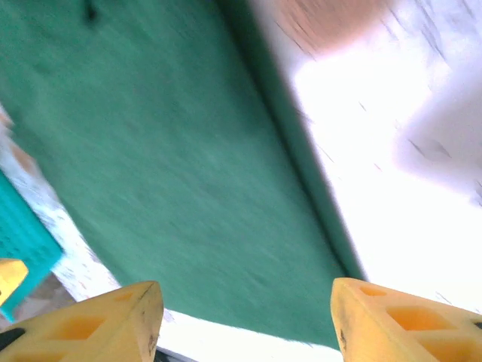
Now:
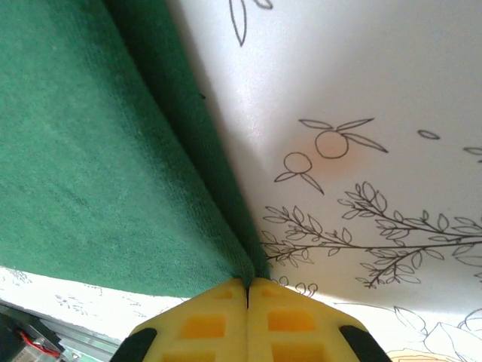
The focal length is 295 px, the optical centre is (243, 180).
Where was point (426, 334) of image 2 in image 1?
out of view
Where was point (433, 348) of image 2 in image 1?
out of view
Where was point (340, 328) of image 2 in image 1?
on the gripper
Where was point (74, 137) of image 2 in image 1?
[269, 251]
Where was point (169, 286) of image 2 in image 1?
[307, 336]
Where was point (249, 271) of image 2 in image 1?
moved
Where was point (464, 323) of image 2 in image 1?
out of view
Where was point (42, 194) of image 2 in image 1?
[232, 273]
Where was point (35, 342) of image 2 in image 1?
out of view
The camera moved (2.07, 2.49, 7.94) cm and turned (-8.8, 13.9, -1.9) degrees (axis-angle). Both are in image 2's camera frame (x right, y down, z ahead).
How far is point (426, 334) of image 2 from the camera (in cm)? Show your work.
Match in image 1: out of view, so can't triangulate
Estimated depth ≈ 8.2 cm
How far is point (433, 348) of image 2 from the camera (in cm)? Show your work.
Match in image 1: out of view, so can't triangulate
Estimated depth ≈ 8.5 cm
